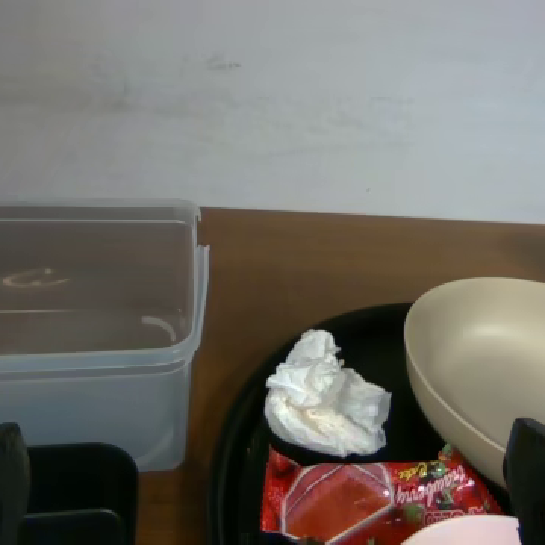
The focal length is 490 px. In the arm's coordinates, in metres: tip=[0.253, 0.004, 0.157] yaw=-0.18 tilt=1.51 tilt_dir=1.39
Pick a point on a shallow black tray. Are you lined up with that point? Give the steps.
Shallow black tray: at (82, 504)
Where the gripper would land, going straight down: below the image
Offset right in the image ≈ -0.091 m
Offset up in the image ≈ 0.095 m
Image right, in the arm's axes = (cos(yaw), sin(yaw)) = (cos(-0.18), sin(-0.18)) = (0.984, -0.179)
Image up, in the arm's axes = (-sin(yaw), cos(yaw)) = (0.179, 0.984)
Move = offset right * image right + offset up * image up = -0.091 * (0.984, -0.179) + 0.095 * (0.179, 0.984) = (-0.073, 0.110) m
New position = tip + move = (0.253, 0.004) + (-0.073, 0.110) = (0.180, 0.114) m
Length of the move = sqrt((-0.073)^2 + 0.110^2) = 0.132 m
Lined up (within 0.02 m)? 0.132 >= 0.02, so no
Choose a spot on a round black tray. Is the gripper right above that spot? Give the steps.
Round black tray: at (368, 330)
Where the gripper would land, going straight down: below the image
Offset right in the image ≈ 0.088 m
Offset up in the image ≈ 0.267 m
Image right, in the arm's axes = (cos(yaw), sin(yaw)) = (cos(-0.18), sin(-0.18)) = (0.984, -0.179)
Image up, in the arm's axes = (-sin(yaw), cos(yaw)) = (0.179, 0.984)
Move = offset right * image right + offset up * image up = 0.088 * (0.984, -0.179) + 0.267 * (0.179, 0.984) = (0.134, 0.247) m
New position = tip + move = (0.253, 0.004) + (0.134, 0.247) = (0.387, 0.251) m
Length of the move = sqrt(0.134^2 + 0.247^2) = 0.281 m
Lined up (within 0.02 m)? 0.281 >= 0.02, so no
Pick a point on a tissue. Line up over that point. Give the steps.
Tissue: at (327, 407)
Where the gripper would land, going straight down: below the image
Offset right in the image ≈ 0.041 m
Offset up in the image ≈ 0.152 m
Image right, in the arm's axes = (cos(yaw), sin(yaw)) = (cos(-0.18), sin(-0.18)) = (0.984, -0.179)
Image up, in the arm's axes = (-sin(yaw), cos(yaw)) = (0.179, 0.984)
Move = offset right * image right + offset up * image up = 0.041 * (0.984, -0.179) + 0.152 * (0.179, 0.984) = (0.068, 0.142) m
New position = tip + move = (0.253, 0.004) + (0.068, 0.142) = (0.321, 0.146) m
Length of the move = sqrt(0.068^2 + 0.142^2) = 0.157 m
Already lined up (within 0.02 m)? 0.157 >= 0.02, so no
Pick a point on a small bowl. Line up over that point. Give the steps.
Small bowl: at (527, 350)
Where the gripper would land, going straight down: below the image
Offset right in the image ≈ 0.213 m
Offset up in the image ≈ 0.246 m
Image right, in the arm's axes = (cos(yaw), sin(yaw)) = (cos(-0.18), sin(-0.18)) = (0.984, -0.179)
Image up, in the arm's axes = (-sin(yaw), cos(yaw)) = (0.179, 0.984)
Move = offset right * image right + offset up * image up = 0.213 * (0.984, -0.179) + 0.246 * (0.179, 0.984) = (0.254, 0.204) m
New position = tip + move = (0.253, 0.004) + (0.254, 0.204) = (0.507, 0.208) m
Length of the move = sqrt(0.254^2 + 0.204^2) = 0.326 m
Already lined up (within 0.02 m)? 0.326 >= 0.02, so no
